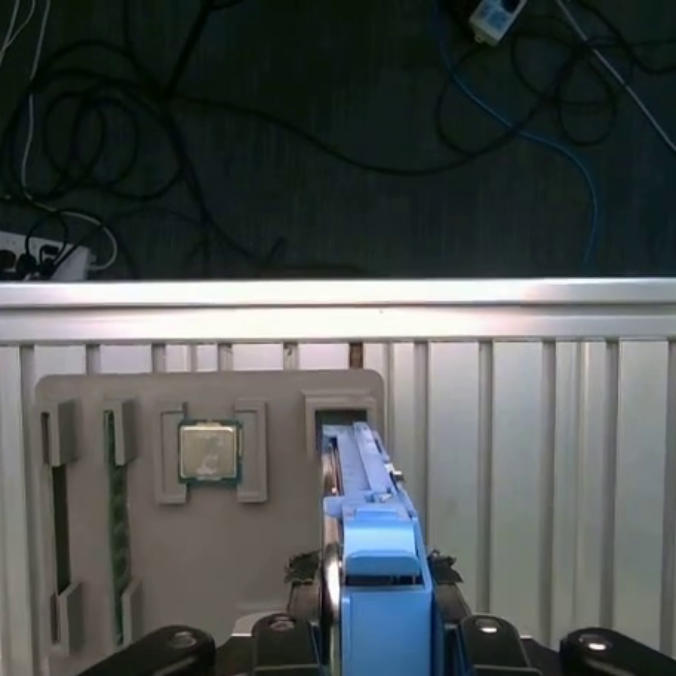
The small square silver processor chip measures 3.4 cm across.
